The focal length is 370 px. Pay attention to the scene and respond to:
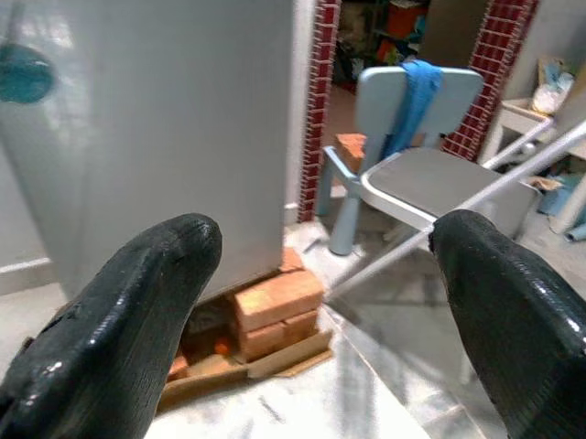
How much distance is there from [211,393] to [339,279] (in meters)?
0.513

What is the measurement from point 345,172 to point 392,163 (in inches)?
9.40

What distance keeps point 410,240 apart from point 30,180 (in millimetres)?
729

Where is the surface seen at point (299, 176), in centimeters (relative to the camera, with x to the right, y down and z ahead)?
(2.6, -13.2, 131.9)

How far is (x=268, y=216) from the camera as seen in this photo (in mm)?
820

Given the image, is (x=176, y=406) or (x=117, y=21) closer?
(x=117, y=21)

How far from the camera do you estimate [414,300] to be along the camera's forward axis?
3.723 feet

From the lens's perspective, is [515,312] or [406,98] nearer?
[515,312]

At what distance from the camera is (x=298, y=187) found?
1.345 meters

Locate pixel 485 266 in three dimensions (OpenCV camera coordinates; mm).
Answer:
(40, 11, 78)

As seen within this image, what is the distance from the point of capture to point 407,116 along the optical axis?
3.331 ft

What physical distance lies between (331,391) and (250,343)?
0.229 metres

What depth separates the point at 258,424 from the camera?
0.817 m

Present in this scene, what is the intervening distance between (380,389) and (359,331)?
0.169 metres

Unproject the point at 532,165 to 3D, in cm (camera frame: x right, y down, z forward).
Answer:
(41.5, -8.5, 64.1)

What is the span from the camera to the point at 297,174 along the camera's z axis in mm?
1313

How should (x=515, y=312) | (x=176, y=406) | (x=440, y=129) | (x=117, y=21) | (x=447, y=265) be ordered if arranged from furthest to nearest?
(x=440, y=129), (x=176, y=406), (x=117, y=21), (x=447, y=265), (x=515, y=312)

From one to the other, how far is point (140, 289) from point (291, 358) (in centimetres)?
91.4

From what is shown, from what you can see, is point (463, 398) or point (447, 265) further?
point (463, 398)

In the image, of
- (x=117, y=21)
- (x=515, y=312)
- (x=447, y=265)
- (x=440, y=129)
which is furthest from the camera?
(x=440, y=129)

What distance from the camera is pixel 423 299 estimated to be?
1.140 meters

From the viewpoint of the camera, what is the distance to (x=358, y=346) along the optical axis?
0.992 meters

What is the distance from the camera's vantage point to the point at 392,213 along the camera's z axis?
0.875 meters
